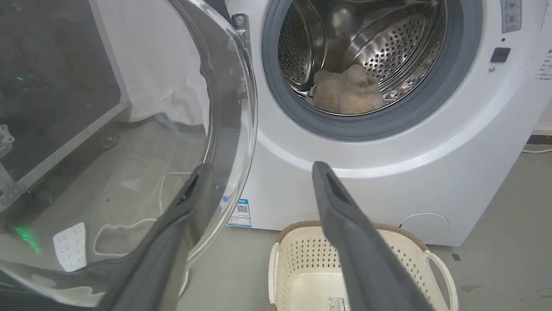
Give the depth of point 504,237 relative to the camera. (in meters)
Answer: Roughly 0.679 meters from the viewpoint.
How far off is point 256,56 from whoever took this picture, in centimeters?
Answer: Depth: 43.5 centimeters.
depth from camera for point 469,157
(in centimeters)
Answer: The camera is 47.8 centimeters from point 469,157.
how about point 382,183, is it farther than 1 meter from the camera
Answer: Nope.
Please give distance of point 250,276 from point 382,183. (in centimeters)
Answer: Roughly 38.3 centimeters.
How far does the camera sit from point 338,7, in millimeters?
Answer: 709 millimeters, roughly.
